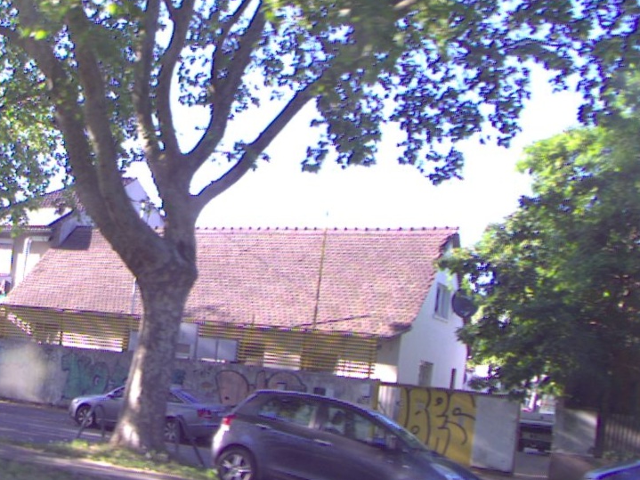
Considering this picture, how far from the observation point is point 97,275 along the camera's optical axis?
107 ft

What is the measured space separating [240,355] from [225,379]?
82cm

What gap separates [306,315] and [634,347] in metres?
10.6

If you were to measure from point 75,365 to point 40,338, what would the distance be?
182cm

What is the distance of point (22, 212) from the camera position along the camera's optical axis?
25235 millimetres

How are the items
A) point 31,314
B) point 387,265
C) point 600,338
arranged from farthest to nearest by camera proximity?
point 31,314
point 387,265
point 600,338

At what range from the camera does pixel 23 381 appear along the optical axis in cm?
2868

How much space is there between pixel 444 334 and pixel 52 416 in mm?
12851

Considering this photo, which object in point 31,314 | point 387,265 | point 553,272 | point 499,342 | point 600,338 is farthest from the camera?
point 31,314

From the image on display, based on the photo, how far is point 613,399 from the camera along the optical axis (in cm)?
2263

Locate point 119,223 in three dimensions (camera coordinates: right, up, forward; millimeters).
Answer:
(-2931, 286, 12880)

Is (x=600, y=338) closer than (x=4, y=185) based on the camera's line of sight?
Yes

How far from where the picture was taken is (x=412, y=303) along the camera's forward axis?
27097mm

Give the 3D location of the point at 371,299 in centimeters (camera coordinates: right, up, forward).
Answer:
(149, -175, 2766)

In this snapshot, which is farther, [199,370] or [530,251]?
[199,370]

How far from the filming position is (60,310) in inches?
1221

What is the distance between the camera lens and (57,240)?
1376 inches

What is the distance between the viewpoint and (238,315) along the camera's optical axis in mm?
28415

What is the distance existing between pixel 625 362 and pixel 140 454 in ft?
48.7

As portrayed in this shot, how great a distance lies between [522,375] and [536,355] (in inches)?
20.5

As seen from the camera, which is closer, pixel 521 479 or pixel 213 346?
pixel 521 479

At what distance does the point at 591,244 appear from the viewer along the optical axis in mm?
21288

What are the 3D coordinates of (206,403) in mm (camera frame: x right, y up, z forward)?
(-2900, -4069, 22678)
